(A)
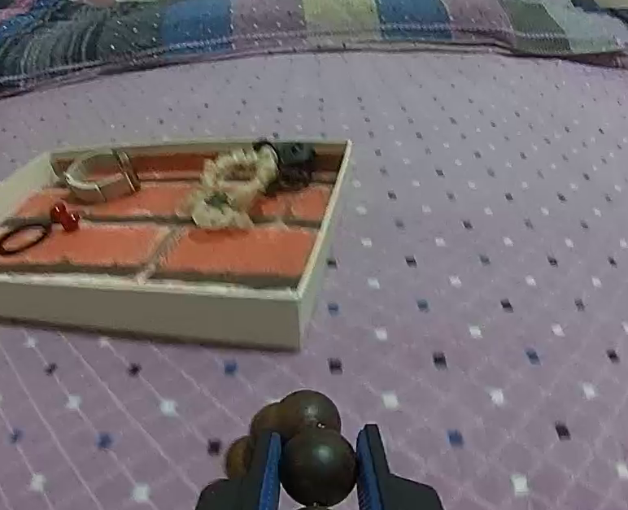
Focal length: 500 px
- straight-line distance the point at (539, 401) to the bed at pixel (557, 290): 10.5 cm
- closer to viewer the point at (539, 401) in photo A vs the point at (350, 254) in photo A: The point at (539, 401) in photo A
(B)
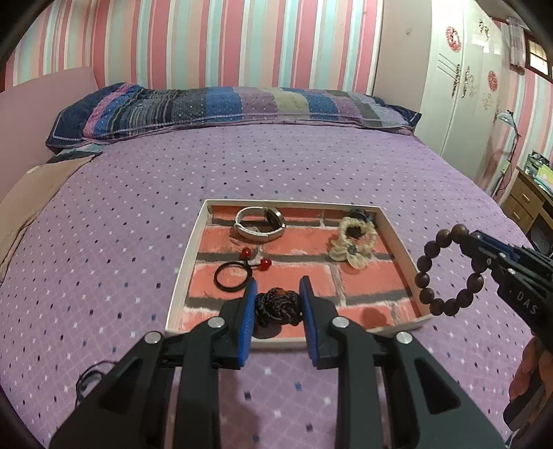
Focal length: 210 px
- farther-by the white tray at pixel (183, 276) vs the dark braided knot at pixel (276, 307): 13.6 cm
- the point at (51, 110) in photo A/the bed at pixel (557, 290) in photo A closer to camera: The bed at pixel (557, 290) in photo A
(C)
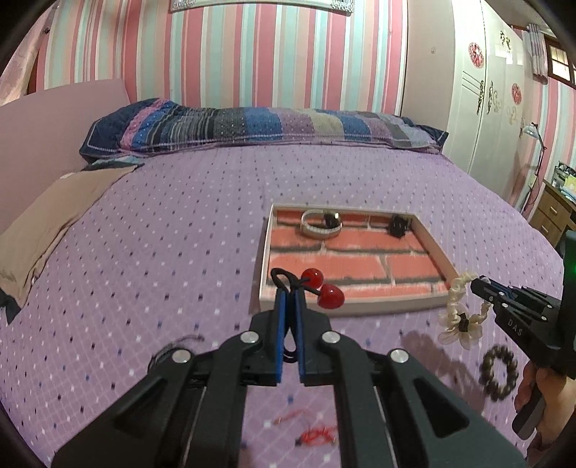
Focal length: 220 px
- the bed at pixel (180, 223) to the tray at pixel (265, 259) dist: 24.5 cm
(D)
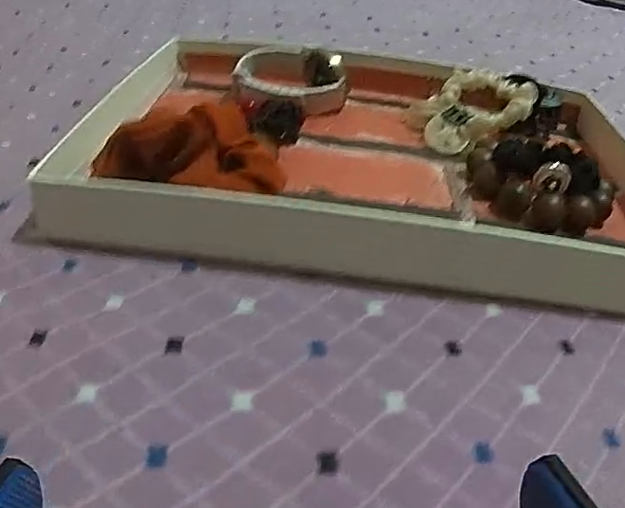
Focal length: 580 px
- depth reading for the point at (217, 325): 22.3 cm
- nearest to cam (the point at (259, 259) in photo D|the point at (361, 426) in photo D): The point at (361, 426) in photo D
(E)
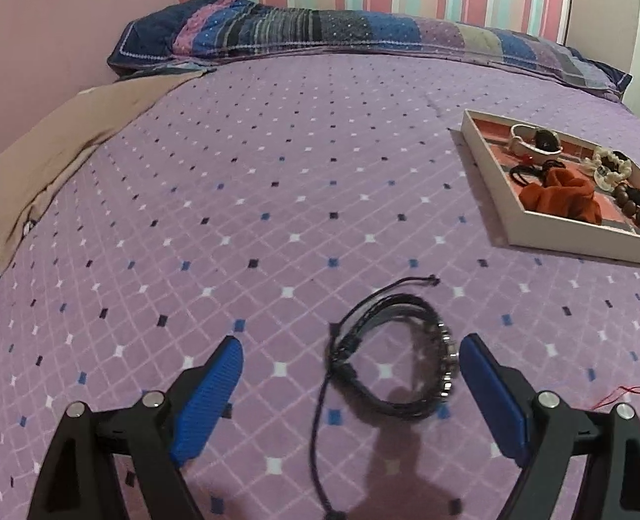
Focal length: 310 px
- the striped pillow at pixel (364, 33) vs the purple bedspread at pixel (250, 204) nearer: The purple bedspread
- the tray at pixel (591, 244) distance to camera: 18.4 cm
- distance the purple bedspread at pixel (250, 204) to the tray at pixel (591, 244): 30.2 cm
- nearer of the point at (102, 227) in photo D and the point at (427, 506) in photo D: The point at (427, 506) in photo D
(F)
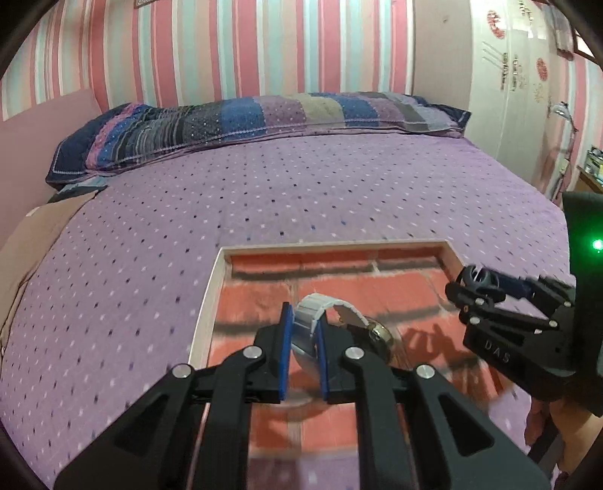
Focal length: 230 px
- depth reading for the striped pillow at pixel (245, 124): 77.9 cm
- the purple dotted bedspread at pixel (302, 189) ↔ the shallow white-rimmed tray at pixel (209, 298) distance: 31.7 cm
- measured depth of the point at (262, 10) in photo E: 100.4 cm
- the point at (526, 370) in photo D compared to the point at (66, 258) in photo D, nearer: The point at (526, 370) in photo D
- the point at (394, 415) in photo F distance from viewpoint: 4.3 cm
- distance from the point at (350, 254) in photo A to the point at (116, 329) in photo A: 16.2 cm
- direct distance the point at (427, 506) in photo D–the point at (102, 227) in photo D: 18.0 cm
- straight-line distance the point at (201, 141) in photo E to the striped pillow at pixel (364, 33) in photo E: 76.1 cm
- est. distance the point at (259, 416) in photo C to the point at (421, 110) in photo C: 194.7 cm
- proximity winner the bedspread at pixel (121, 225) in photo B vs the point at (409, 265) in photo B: The point at (409, 265) in photo B
